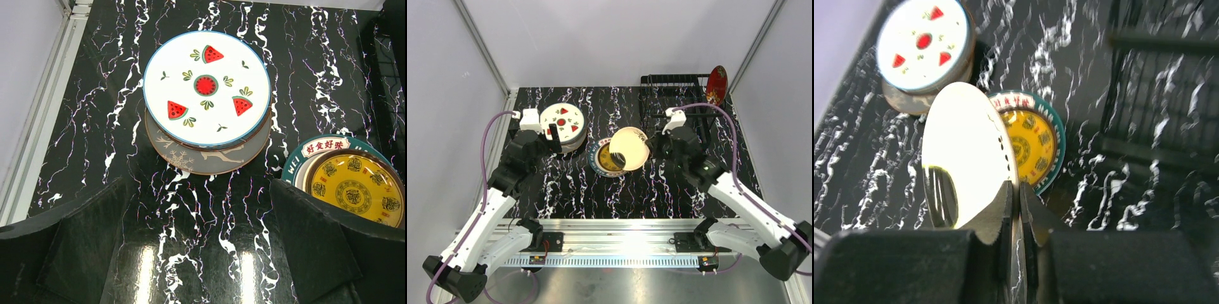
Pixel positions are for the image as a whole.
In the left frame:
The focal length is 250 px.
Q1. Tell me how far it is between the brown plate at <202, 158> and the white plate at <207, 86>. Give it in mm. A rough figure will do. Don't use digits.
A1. one hundred twenty-two millimetres

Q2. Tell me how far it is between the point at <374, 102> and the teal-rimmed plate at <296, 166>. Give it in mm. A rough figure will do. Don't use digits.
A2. two hundred twenty-six millimetres

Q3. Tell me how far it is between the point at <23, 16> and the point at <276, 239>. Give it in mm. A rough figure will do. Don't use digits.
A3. six hundred four millimetres

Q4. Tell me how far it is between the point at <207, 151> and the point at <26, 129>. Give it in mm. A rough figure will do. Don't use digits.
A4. three hundred forty-nine millimetres

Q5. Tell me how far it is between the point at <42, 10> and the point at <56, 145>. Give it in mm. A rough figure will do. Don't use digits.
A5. three hundred six millimetres

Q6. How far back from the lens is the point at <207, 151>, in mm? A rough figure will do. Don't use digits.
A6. three hundred ninety millimetres

